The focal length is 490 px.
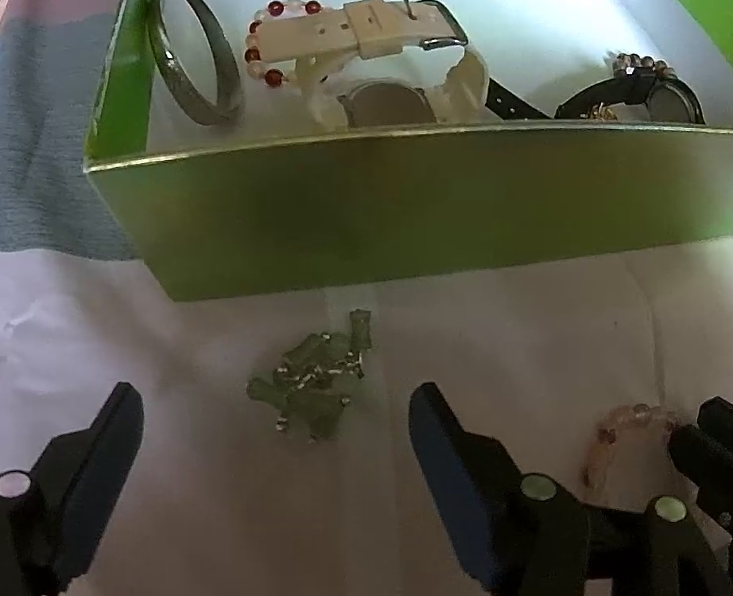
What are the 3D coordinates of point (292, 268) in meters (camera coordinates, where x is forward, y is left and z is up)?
(0.137, 0.021, 0.008)

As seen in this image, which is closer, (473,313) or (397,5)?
(397,5)

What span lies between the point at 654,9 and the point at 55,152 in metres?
0.33

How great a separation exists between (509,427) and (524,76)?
6.06 inches

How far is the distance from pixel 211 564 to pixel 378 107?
0.16m

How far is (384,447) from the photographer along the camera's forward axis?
136 mm

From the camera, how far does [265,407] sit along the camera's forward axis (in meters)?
0.14

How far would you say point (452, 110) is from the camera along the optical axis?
0.17 m

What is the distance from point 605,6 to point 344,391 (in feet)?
0.92

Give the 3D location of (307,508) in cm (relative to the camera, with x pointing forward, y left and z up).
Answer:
(12.7, 1.5, -5.9)

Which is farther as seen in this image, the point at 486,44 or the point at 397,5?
the point at 486,44

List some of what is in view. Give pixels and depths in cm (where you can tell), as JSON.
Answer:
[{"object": "small green stone bracelet", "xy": [308, 385]}, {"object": "black watch", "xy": [645, 99], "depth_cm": 19.3}, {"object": "dark bangle", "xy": [193, 59]}, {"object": "cream watch", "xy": [393, 75]}, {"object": "green box", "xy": [431, 212], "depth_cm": 12.0}]

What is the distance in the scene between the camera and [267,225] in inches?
4.49

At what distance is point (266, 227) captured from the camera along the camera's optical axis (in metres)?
0.12

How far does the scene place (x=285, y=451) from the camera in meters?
0.13

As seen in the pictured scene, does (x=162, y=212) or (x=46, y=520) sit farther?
(x=162, y=212)

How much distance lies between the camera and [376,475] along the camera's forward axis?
13.3 centimetres

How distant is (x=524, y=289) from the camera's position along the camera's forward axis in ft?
0.53
